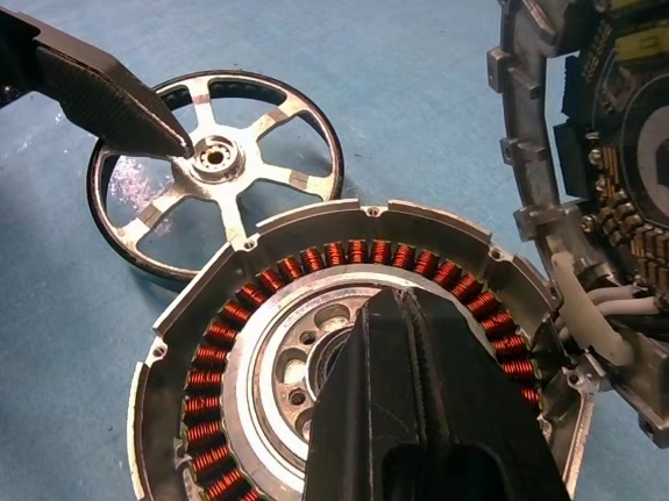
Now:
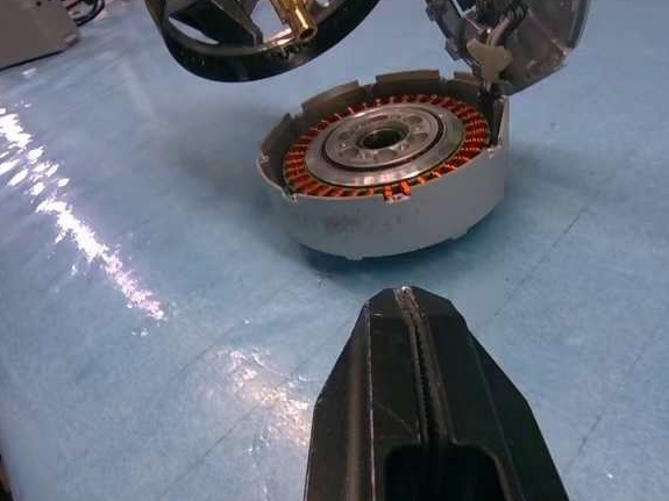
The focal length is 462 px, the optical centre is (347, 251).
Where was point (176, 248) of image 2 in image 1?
[38, 384]
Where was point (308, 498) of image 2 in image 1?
on the gripper
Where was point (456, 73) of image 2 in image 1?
[518, 259]
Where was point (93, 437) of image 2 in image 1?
out of view
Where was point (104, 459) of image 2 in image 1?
out of view
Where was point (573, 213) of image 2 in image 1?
out of view
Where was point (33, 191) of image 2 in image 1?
out of view
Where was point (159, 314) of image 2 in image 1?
out of view
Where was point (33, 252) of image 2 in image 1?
out of view
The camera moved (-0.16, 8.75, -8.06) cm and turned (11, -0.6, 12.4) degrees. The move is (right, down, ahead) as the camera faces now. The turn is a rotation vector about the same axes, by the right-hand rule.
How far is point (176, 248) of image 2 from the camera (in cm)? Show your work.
Match in image 1: (38, 384)
Lens distortion: small
Without the rotation = (38, 384) rotated by (-11, 0.6, -12.4) degrees = (65, 556)
Parallax in y = 556 - 248 = 308 px
Pixels from centre = 556 - 251 = 305 px
Depth = (focal length * move down - pixels from centre * move ahead) / parallax = (462 * 8.75 - 305 * (-8.06)) / 308 = (4042.5 - (-2458.3)) / 308 = 6500.8 / 308 = 21.1 cm
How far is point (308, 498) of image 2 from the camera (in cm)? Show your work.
Match in image 1: it moves with the camera, so can't triangulate
Depth ~ 5.6 cm
